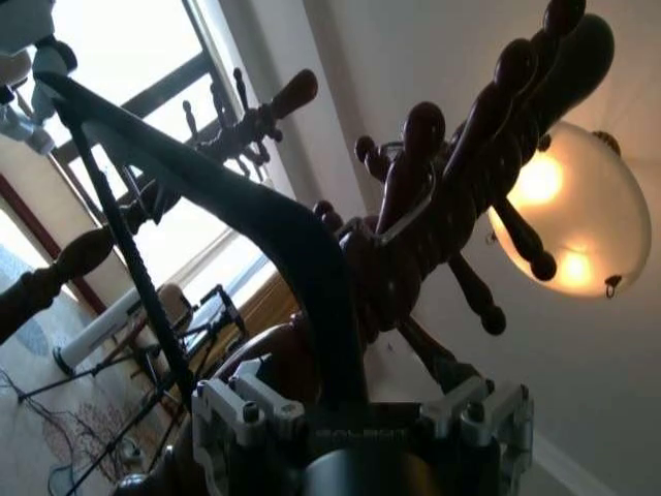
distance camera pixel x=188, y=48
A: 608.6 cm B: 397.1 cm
B

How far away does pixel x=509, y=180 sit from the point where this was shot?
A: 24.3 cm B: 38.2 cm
B

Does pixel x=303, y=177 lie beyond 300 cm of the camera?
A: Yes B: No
A

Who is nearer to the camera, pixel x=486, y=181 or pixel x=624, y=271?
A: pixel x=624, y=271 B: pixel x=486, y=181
B

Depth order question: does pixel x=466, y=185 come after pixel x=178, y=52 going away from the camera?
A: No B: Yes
A

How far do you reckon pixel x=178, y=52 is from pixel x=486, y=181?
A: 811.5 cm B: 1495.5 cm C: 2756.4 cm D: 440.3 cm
D

